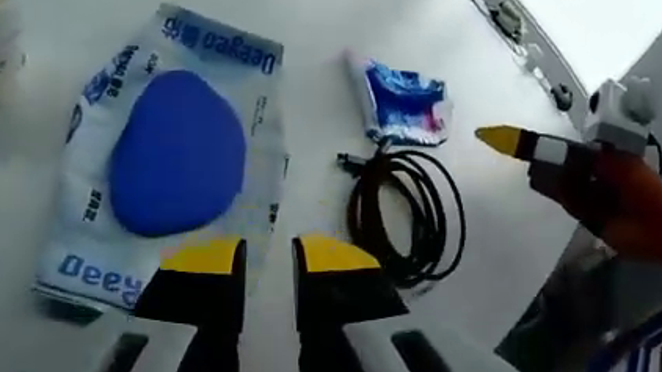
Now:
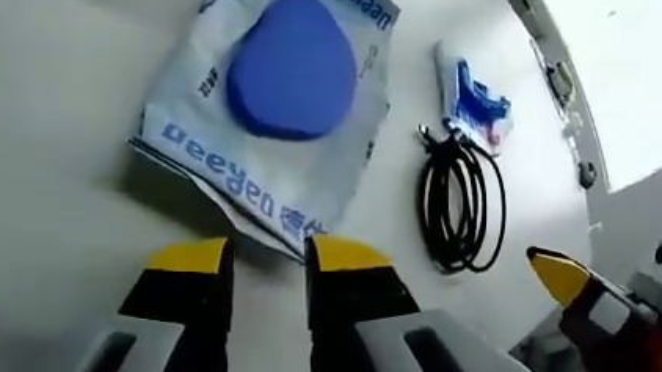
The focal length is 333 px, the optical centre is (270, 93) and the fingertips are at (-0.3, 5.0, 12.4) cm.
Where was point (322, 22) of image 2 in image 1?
[196, 95]
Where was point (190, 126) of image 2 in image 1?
[85, 252]
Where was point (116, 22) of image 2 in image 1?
[5, 170]
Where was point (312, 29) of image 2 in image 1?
[186, 106]
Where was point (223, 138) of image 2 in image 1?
[117, 253]
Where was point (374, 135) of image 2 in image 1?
[276, 195]
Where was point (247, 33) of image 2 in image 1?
[119, 140]
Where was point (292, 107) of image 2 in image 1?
[179, 200]
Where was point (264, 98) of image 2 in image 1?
[147, 203]
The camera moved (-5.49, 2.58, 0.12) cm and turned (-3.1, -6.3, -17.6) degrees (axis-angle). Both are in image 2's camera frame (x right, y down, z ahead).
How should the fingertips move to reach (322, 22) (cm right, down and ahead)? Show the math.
Match in image 1: (196, 95)
Lens distortion: small
With the camera's turn undone = (196, 95) rotated by (3.1, 6.3, 17.6) degrees = (238, 61)
Shift in x = 238 - 322 = -84 px
Pixels from centre = 238 - 270 = -32 px
Depth = (focal length * move right - pixels from centre * move ahead) / shift = (333 * (-5.49) - (-32) * 0.12) / (-84) = (-1828.17 - (-3.84)) / (-84) = -1824.33 / (-84) = 21.7 cm
Right of the camera ~ 3.5 cm
Down from the camera ~ -4.8 cm
Offset = (right, down, depth) - fingertips = (3.5, -4.8, 21.7) - (-0.3, 5.0, 12.4) = (3.8, -9.8, 9.3) cm
Between the fingers? no
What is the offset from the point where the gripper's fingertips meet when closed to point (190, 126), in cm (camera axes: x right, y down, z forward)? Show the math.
Match in image 1: (85, 252)
Lens distortion: too large to triangulate
Depth ~ 13.3 cm
Right of the camera = (x - centre x) * depth / focal length = (190 - 270) * 13.3 / 333 = -3.2 cm
Down from the camera = (y - centre y) * depth / focal length = (126 - 93) * 13.3 / 333 = 1.3 cm
Offset = (right, down, depth) - fingertips = (-3.2, 1.3, 13.3) - (-0.3, 5.0, 12.4) = (-2.9, -3.7, 0.9) cm
Between the fingers? no
